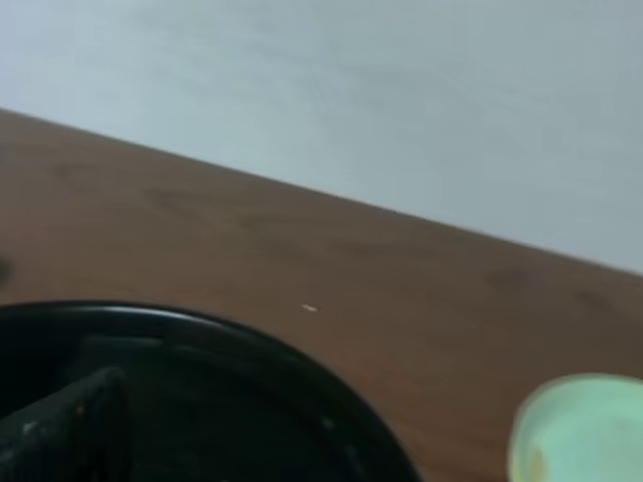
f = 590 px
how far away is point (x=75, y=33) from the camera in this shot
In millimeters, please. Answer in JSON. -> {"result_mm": 698}
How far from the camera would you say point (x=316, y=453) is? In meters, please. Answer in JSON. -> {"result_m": 0.349}
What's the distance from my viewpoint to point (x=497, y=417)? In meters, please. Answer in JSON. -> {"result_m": 0.391}
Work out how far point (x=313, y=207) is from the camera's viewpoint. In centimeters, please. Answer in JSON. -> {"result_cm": 65.5}
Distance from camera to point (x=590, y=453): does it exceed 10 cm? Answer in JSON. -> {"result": true}
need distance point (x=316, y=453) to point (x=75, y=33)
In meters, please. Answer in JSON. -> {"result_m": 0.564}
